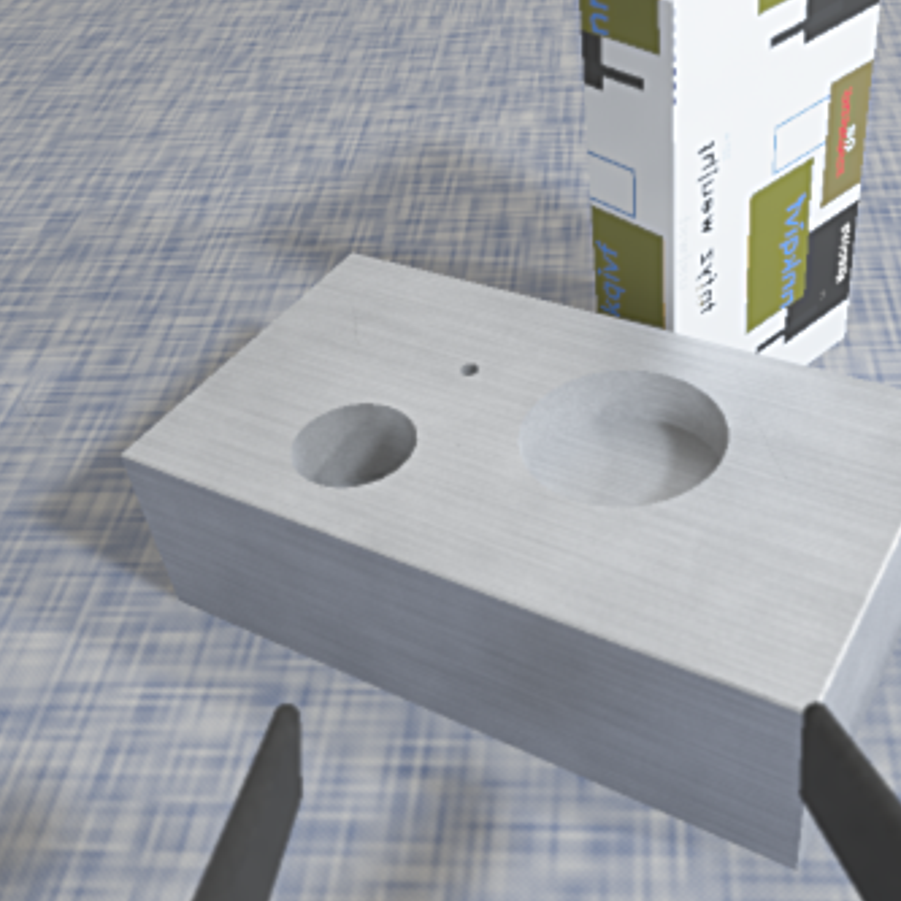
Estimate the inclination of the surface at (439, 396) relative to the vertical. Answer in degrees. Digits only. 90
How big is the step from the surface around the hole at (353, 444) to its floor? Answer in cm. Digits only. 2.0
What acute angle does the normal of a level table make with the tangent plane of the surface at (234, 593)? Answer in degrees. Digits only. 0
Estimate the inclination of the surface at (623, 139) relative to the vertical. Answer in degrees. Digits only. 0
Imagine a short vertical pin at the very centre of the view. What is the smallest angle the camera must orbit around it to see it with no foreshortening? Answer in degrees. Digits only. 41
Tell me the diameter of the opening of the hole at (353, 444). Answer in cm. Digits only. 2.5
